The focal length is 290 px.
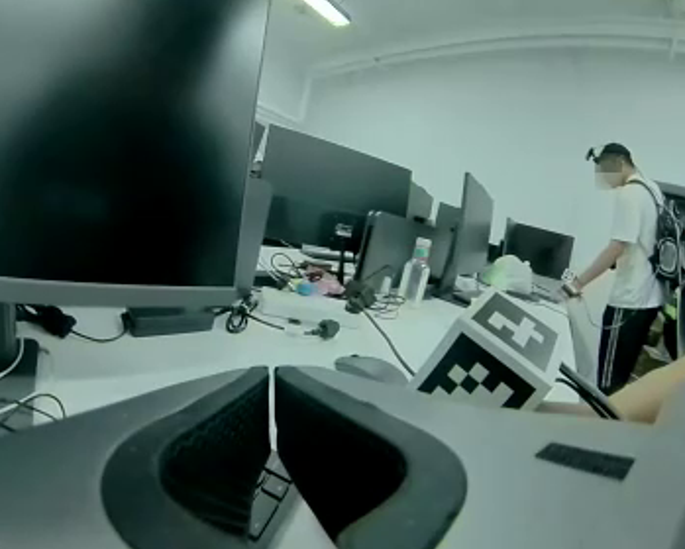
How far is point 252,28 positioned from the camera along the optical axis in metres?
0.207

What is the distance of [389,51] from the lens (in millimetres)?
2870

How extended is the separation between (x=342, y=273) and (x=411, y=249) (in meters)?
0.250

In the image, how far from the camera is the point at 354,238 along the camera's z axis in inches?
40.14

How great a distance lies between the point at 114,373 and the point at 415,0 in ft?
12.536

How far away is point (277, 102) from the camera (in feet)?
10.843

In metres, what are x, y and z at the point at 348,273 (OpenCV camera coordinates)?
(0.021, -0.003, 1.062)

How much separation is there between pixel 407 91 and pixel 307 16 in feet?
5.107

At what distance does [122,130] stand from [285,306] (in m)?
0.448

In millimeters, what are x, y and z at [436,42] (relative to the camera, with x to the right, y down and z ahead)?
(1131, -2356, 2580)

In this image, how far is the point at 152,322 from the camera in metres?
0.351

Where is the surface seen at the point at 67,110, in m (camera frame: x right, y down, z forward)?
(-0.170, -0.101, 0.116)

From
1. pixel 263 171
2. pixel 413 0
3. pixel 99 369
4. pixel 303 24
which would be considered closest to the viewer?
pixel 99 369

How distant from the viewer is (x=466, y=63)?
2635 millimetres

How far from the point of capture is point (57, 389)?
0.198 m

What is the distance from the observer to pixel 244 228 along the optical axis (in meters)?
0.510

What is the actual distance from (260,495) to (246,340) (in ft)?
0.906

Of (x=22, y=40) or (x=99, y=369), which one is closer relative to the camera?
(x=22, y=40)

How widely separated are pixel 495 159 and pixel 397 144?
1034 millimetres

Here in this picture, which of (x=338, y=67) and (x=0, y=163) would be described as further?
(x=338, y=67)

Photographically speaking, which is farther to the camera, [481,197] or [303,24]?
[303,24]

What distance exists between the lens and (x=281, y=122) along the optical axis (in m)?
3.442

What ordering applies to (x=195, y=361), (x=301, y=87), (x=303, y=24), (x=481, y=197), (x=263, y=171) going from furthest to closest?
1. (x=301, y=87)
2. (x=303, y=24)
3. (x=481, y=197)
4. (x=263, y=171)
5. (x=195, y=361)
